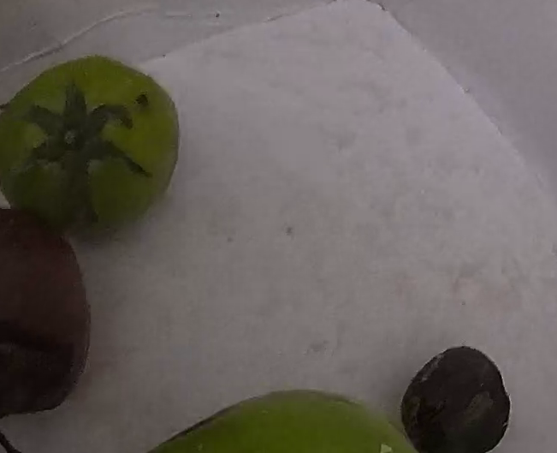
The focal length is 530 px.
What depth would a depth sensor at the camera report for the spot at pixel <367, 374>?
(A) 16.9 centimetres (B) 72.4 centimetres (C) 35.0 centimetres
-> (A)
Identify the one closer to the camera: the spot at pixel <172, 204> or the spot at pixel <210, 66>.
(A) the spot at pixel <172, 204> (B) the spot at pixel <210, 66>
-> (A)
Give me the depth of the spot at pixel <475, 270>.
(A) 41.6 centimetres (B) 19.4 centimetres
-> (B)
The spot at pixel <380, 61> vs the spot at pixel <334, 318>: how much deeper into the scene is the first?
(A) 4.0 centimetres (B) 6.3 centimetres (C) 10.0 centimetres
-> (B)
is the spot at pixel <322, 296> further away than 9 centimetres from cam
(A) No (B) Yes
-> (B)
